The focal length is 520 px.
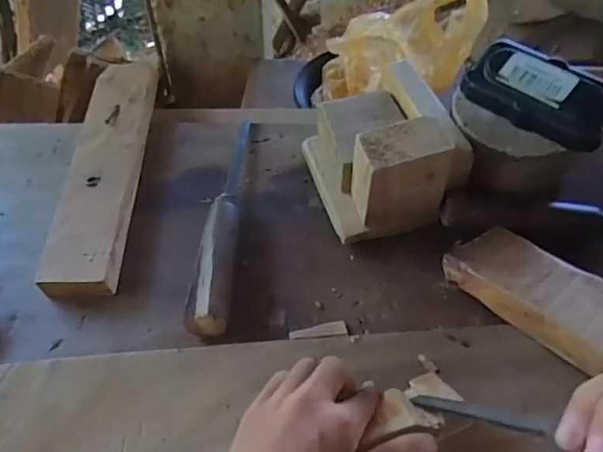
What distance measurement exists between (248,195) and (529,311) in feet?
0.805

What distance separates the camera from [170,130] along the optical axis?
52.7 centimetres

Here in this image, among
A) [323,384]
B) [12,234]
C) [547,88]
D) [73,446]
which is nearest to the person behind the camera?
[323,384]

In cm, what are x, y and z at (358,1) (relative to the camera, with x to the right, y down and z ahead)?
(24.2, -96.2, 224.8)

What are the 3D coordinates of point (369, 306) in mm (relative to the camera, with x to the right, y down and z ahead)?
(52, 62, 402)

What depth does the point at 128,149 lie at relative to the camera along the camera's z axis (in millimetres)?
472

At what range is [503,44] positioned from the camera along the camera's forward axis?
0.422 m

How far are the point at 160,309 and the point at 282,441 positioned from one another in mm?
181

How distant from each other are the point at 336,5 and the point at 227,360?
2.197 metres

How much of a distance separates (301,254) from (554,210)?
0.207m

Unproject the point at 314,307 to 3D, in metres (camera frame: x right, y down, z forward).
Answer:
(0.009, 0.063, 0.402)

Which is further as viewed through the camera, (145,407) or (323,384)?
(145,407)

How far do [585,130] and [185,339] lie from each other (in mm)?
327

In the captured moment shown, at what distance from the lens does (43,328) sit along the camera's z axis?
0.394m

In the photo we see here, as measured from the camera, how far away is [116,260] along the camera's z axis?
414 mm

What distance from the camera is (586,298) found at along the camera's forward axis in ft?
1.177

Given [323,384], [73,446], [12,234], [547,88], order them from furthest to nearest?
[12,234] > [547,88] > [73,446] > [323,384]

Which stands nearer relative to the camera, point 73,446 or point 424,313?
point 73,446

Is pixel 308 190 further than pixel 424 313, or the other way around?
pixel 308 190

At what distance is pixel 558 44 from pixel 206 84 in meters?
1.321

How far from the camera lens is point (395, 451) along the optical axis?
0.918ft

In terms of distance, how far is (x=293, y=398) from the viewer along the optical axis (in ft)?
0.910

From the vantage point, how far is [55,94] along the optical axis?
2.007 feet
